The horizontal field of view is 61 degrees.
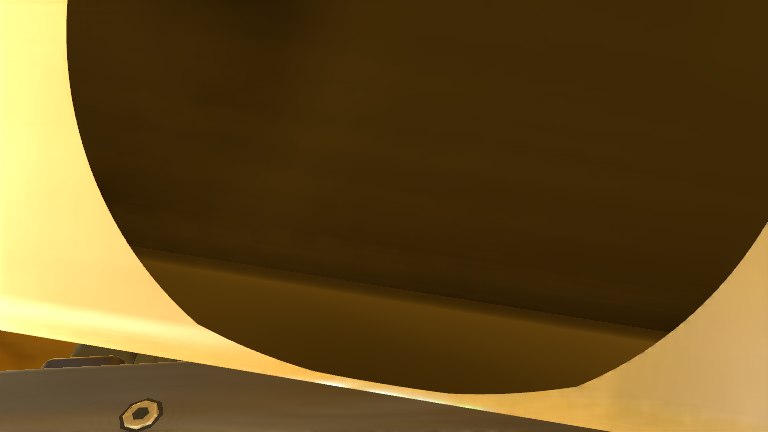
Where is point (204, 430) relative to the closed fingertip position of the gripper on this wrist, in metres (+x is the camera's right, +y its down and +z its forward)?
(-0.021, 0.031, -0.094)

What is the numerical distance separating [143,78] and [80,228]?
13 mm

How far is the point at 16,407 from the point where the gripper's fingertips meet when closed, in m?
0.104

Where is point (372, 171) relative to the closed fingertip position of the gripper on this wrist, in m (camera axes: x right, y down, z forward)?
(-0.002, 0.006, -0.134)

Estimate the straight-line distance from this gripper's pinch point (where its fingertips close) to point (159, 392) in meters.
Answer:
0.097

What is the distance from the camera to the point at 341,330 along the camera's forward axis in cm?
2.5

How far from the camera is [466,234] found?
30mm

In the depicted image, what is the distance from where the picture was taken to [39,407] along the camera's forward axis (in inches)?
2.93

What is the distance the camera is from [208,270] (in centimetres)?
2.9

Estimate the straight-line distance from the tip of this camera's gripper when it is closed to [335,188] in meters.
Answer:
0.134

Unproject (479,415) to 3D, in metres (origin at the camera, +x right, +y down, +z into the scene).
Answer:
(0.010, 0.021, 0.068)

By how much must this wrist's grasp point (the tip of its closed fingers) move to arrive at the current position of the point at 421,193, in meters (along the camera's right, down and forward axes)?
(0.000, 0.007, -0.134)

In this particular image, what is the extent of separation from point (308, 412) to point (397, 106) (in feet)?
0.163
